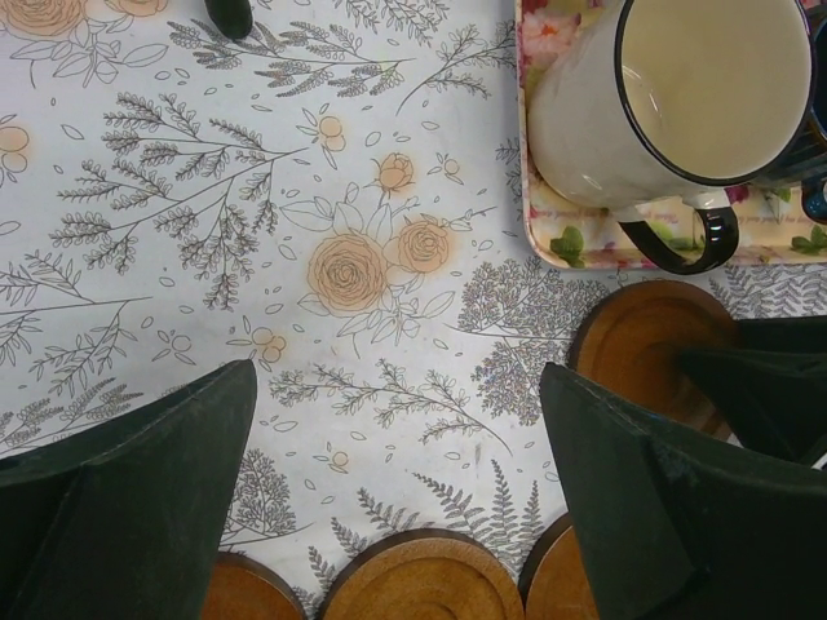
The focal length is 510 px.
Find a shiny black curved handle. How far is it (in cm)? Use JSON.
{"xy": [719, 220], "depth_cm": 20.3}
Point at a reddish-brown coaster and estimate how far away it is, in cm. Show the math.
Location: (423, 574)
Edge pixels: (341, 574), (507, 574)
Size in the image = 507 - 341 = 166 px
Real size ≈ 8.6 cm
Distance = focal length * real size / size in the image = 510 * 8.6 / 166 = 26.4 cm
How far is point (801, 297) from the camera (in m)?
0.31
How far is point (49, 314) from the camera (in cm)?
22.4
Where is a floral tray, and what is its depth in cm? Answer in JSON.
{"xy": [570, 235], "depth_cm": 27.3}
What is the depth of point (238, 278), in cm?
24.0
